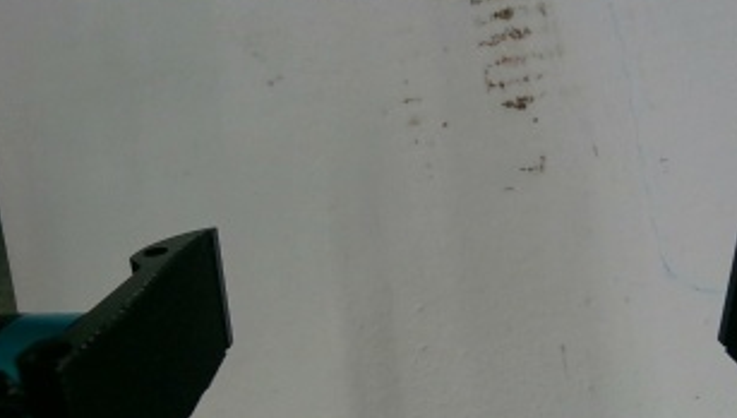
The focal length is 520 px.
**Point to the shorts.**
I can't spot any shorts.

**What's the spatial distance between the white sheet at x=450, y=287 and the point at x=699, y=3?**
Around 206 mm

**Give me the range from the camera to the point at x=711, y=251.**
Around 264 mm

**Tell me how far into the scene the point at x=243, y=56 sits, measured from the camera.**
Around 246 mm

